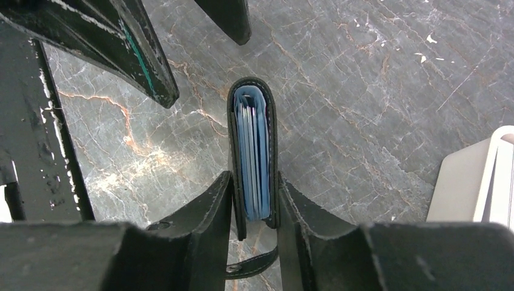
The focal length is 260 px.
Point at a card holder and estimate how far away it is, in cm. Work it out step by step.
Pixel: (250, 102)
Edges: (250, 77), (255, 220)
Size in pixels = sqrt((255 - 250)^2 + (220 - 77)^2) = 143 px
Physical size: about 7.1 cm
Distance from the camera = focal length * physical size / size in pixels = 260 * 7.1 / 143 = 12.9 cm
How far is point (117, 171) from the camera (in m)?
0.21
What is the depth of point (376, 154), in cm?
23.1
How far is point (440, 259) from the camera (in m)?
0.03
